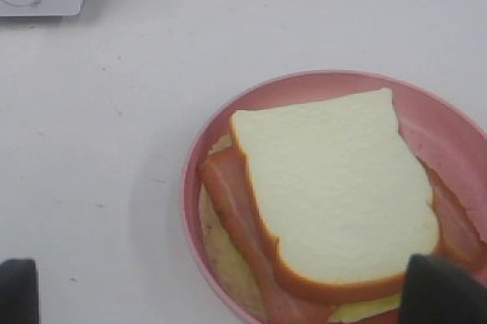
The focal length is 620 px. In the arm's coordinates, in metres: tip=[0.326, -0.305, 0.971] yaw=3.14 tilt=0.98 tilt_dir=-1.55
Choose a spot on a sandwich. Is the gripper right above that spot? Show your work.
Sandwich: pixel (332, 188)
Going straight down, the gripper lands: below the picture
Gap right in the picture ≈ 0.066 m
Gap up in the picture ≈ 0.143 m
Picture right, in the arm's axes = (cos(yaw), sin(yaw)) = (cos(3.14), sin(3.14)) = (-1.000, 0.002)
Picture up, in the arm's axes = (-sin(yaw), cos(yaw)) = (-0.002, -1.000)
Move = gap right × picture right + gap up × picture up = 0.066 × (-1.000, 0.002) + 0.143 × (-0.002, -1.000) = (-0.066, -0.143) m
Goal = tip + move = (0.326, -0.305) + (-0.066, -0.143) = (0.260, -0.448) m
Length of the move = √((-0.066)² + (-0.143)²) = 0.157 m
Lined up (within 0.02 m)? 0.157 ≥ 0.02, so no
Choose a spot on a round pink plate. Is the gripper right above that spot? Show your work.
Round pink plate: pixel (482, 164)
Going straight down, the gripper lands: below the picture
Gap right in the picture ≈ 0.173 m
Gap up in the picture ≈ 0.179 m
Picture right, in the arm's axes = (cos(yaw), sin(yaw)) = (cos(3.14), sin(3.14)) = (-1.000, 0.002)
Picture up, in the arm's axes = (-sin(yaw), cos(yaw)) = (-0.002, -1.000)
Move = gap right × picture right + gap up × picture up = 0.173 × (-1.000, 0.002) + 0.179 × (-0.002, -1.000) = (-0.173, -0.179) m
Goal = tip + move = (0.326, -0.305) + (-0.173, -0.179) = (0.153, -0.484) m
Length of the move = √((-0.173)² + (-0.179)²) = 0.249 m
Lined up (within 0.02 m)? 0.249 ≥ 0.02, so no
